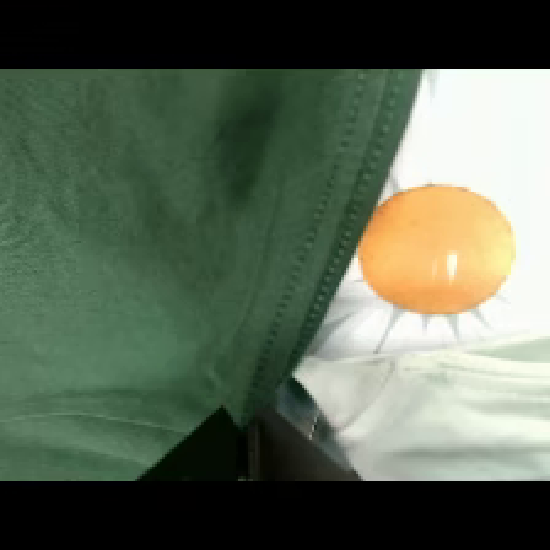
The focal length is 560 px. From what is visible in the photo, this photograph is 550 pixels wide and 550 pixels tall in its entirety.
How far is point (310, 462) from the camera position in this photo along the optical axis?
14.0 cm
